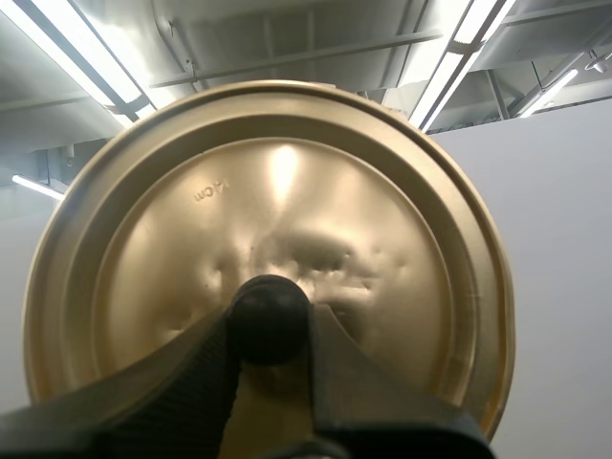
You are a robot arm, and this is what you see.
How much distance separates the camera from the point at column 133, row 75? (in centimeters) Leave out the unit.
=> 189.2
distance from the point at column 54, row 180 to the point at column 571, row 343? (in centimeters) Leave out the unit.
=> 369.8
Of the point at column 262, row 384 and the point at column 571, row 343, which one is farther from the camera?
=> point at column 571, row 343
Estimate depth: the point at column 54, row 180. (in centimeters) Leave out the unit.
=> 310.3
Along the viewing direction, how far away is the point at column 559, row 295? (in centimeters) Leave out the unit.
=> 36.8
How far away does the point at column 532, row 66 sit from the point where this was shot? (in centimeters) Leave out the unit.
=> 340.5
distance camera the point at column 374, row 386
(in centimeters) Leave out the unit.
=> 6.6
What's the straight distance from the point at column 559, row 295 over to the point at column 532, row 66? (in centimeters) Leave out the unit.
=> 385.6
